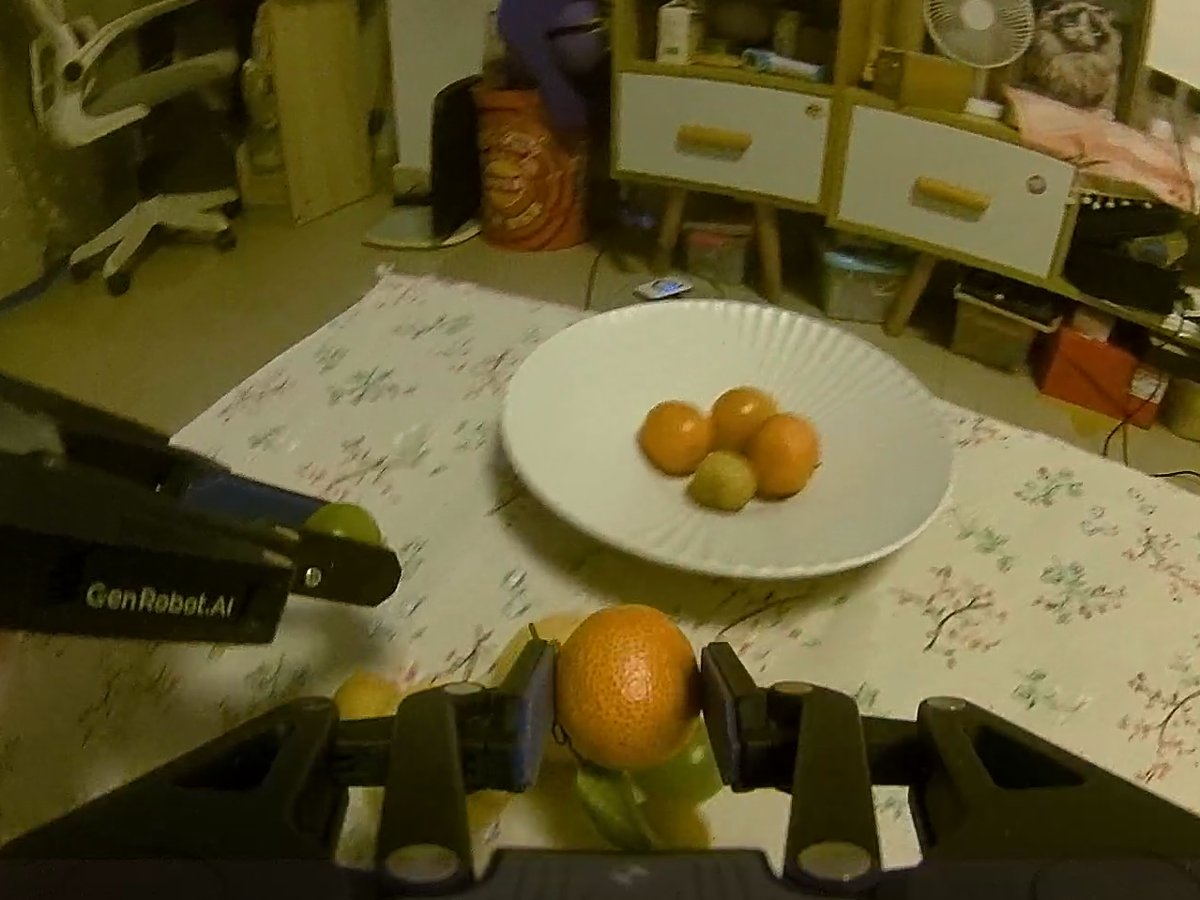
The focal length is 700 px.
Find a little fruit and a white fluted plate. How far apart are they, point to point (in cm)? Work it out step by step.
Little fruit: pixel (676, 431), depth ≈ 32.4 cm
White fluted plate: pixel (577, 405), depth ≈ 34.5 cm
Difference across the image ≈ 5.0 cm
Depth difference = 34.5 - 32.4 = 2.1 cm
Distance = √(difference across the image² + depth difference²) = √(5.0² + 2.1²) = 5.4 cm
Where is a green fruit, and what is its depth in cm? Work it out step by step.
Position in the image: (723, 481)
Edges: (697, 468), (753, 496)
Size in the image = √((753 - 697)² + (496 - 468)²) = 63 px
True size ≈ 2.8 cm
Distance = focal length · true size / size in the image = 700 · 2.8 / 63 = 31.1 cm
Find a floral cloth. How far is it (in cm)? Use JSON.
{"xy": [1135, 621], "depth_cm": 26.8}
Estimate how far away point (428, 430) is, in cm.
36.2
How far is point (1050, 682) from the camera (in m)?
0.247
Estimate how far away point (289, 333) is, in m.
1.161
